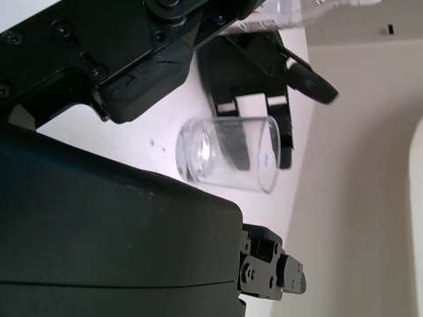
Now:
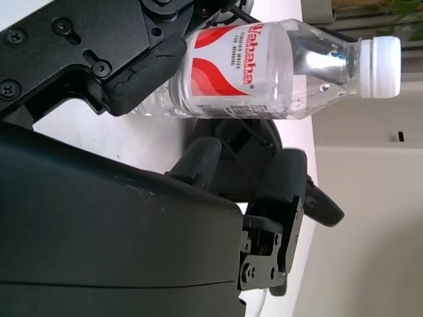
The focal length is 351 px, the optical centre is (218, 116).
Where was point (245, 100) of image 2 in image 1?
[257, 17]
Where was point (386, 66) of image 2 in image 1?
out of view
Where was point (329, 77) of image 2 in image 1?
out of view
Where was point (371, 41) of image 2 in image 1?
out of view
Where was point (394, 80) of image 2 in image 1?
out of view
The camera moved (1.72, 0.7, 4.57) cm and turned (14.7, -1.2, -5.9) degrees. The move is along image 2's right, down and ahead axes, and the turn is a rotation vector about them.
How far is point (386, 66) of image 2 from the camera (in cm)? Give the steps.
Same point in image 1: out of view, so can't triangulate
Depth by eye ≈ 17.2 cm
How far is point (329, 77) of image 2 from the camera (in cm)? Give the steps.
Same point in image 1: out of view, so can't triangulate
Depth by eye ≈ 18.2 cm
